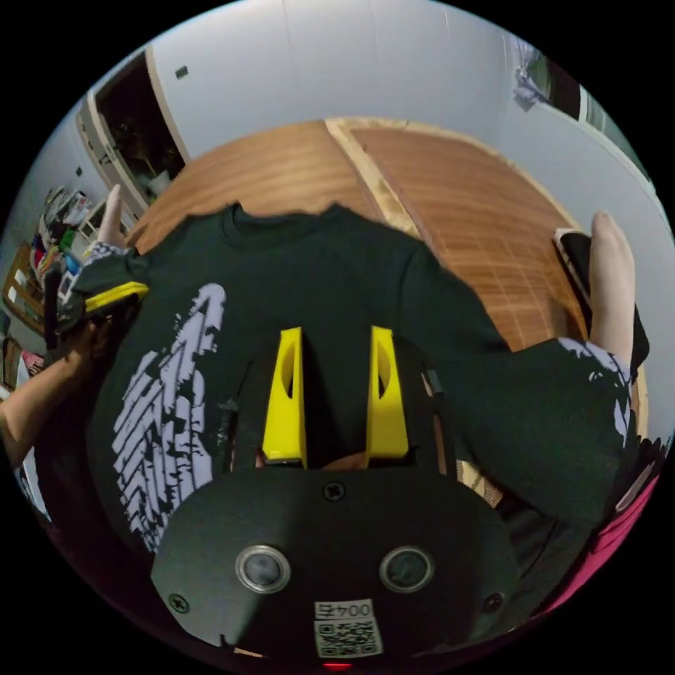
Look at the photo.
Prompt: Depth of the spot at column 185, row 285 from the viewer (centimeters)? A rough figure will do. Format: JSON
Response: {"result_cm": 25}

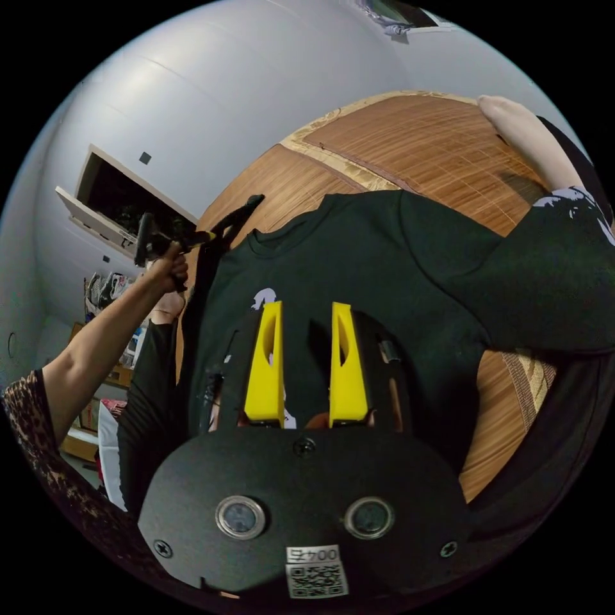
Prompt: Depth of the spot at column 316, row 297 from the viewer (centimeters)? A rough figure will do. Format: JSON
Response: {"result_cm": 25}

